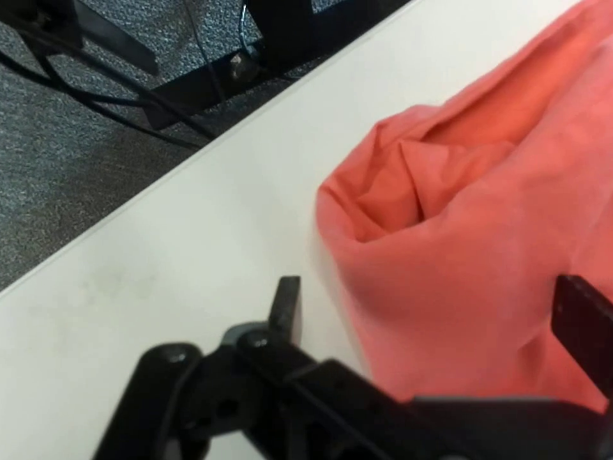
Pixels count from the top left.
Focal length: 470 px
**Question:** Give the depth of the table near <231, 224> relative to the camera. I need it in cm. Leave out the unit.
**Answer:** 21.7

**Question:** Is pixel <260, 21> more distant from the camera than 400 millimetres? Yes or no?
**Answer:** yes

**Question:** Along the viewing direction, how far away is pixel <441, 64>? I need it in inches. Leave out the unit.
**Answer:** 7.7

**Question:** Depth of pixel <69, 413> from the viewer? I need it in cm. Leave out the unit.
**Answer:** 23.7

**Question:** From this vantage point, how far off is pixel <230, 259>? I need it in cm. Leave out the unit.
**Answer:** 22.0

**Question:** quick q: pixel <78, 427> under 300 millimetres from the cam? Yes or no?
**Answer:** yes

